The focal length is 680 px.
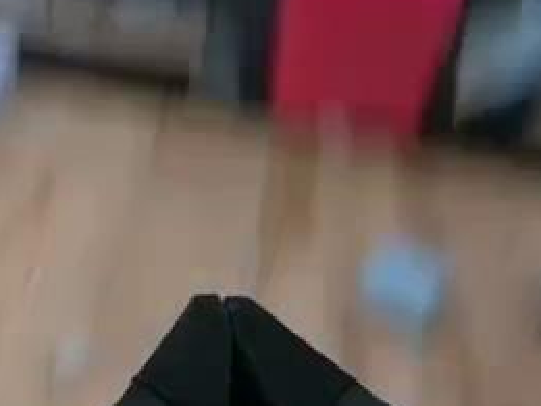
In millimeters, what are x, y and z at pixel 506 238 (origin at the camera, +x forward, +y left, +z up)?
(583, -188, -29)

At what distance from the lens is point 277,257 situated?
0.491 meters

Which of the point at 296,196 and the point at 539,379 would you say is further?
the point at 296,196

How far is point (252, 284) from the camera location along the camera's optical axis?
18.04 inches

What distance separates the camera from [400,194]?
614 mm

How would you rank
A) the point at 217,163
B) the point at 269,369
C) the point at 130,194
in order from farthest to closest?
the point at 217,163 → the point at 130,194 → the point at 269,369

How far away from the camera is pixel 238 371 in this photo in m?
0.082

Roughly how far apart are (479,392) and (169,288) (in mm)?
195

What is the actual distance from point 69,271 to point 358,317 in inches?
7.51

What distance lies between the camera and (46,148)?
0.550 m

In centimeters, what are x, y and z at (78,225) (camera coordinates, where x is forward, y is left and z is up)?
(47.0, 13.8, -1.6)

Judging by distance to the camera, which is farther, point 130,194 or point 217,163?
point 217,163

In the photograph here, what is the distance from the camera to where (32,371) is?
34.6 centimetres

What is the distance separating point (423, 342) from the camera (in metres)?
0.445

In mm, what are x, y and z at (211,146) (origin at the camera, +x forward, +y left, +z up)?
(617, 56, 51)

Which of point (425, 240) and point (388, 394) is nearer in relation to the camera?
point (388, 394)

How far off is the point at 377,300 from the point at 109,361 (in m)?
0.194

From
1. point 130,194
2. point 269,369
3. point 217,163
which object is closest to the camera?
point 269,369

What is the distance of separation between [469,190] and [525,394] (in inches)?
10.02

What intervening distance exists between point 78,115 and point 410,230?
1.026ft

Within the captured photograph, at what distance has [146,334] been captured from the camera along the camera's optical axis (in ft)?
1.288

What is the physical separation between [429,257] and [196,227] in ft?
0.585

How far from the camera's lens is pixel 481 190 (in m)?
0.650
